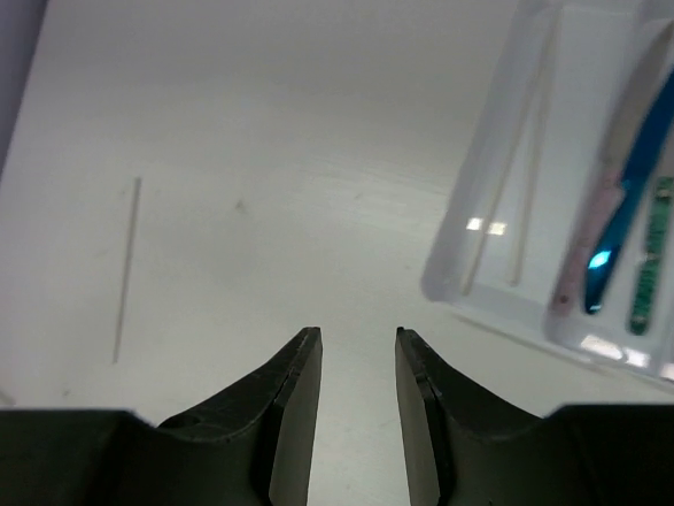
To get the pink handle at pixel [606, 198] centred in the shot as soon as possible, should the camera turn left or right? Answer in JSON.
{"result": "right"}

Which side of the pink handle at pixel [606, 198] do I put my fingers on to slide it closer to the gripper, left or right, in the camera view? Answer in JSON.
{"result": "right"}

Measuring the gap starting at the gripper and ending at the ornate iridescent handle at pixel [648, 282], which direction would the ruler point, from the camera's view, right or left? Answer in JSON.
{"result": "right"}

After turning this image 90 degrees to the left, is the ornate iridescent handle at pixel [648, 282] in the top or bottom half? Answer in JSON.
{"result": "top"}

